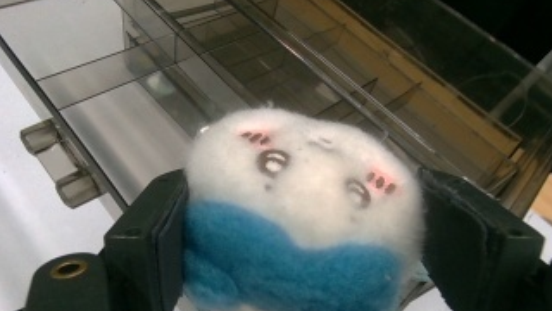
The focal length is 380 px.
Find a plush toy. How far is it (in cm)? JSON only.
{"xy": [304, 228], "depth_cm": 7.6}
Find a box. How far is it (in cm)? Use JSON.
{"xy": [126, 73], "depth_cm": 16.7}
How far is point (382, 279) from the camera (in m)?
0.074
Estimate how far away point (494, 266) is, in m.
0.069
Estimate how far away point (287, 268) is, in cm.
7.4
